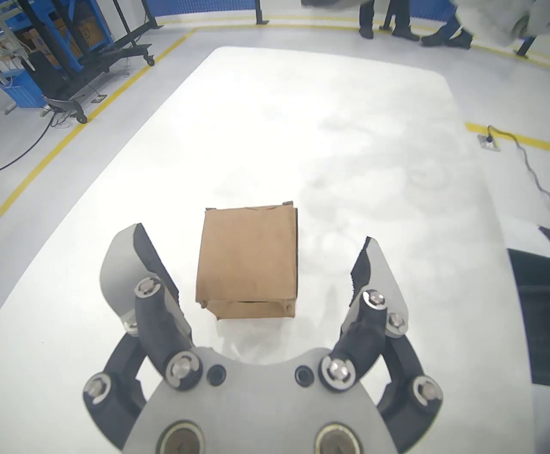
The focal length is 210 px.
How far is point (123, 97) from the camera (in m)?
1.707
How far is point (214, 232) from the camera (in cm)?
16.0
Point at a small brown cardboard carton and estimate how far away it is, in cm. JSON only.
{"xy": [248, 266], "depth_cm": 14.4}
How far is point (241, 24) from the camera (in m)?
2.458
